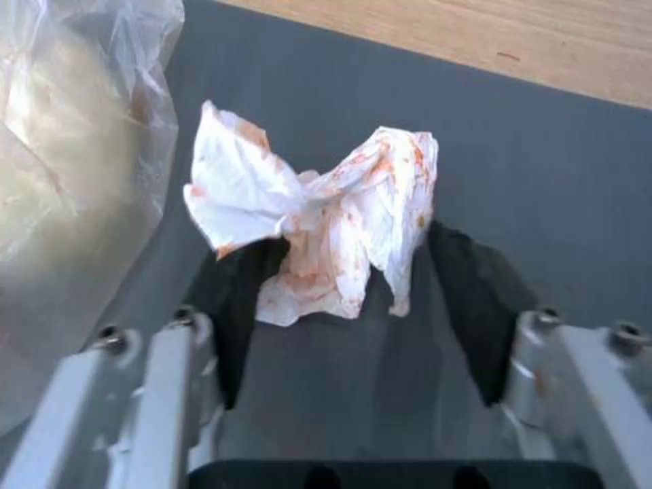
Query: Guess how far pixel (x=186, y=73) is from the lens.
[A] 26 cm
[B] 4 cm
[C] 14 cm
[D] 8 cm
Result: [C]
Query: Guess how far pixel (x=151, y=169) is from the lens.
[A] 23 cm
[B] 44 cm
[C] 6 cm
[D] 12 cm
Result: [D]
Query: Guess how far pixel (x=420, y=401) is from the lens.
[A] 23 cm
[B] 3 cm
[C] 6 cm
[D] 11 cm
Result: [D]
